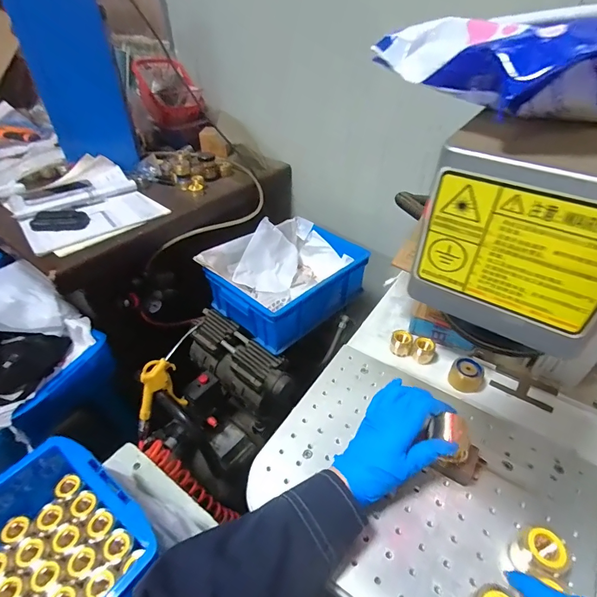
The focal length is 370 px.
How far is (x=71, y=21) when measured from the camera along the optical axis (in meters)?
0.78

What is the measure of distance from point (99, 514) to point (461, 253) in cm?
58.5

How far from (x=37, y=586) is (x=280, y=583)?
360 millimetres

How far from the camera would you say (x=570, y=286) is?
17.2 cm

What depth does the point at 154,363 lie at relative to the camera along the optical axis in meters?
0.75

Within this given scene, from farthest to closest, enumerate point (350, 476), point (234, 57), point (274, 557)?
point (234, 57) > point (350, 476) > point (274, 557)

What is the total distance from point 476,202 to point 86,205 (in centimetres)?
89.5

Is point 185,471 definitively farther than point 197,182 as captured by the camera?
No

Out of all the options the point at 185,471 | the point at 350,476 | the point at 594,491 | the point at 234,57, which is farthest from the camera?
the point at 234,57

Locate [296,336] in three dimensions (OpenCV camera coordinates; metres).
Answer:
(-0.006, 0.091, 0.894)

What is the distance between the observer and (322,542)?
0.33m

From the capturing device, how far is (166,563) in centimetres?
32.2

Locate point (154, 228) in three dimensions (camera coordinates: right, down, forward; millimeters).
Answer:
(-320, -156, 822)

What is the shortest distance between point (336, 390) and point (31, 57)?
0.90 m

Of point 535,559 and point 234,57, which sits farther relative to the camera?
point 234,57

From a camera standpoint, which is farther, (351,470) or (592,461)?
(592,461)

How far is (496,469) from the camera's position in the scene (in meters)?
0.42

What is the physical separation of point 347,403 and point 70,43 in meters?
0.93

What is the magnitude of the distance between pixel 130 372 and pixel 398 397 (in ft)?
2.56

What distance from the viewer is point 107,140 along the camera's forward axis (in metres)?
1.00

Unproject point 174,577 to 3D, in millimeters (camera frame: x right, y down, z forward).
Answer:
(-105, 236, 314)

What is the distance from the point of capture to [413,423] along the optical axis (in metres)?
0.38

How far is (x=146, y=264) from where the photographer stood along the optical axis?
2.801ft
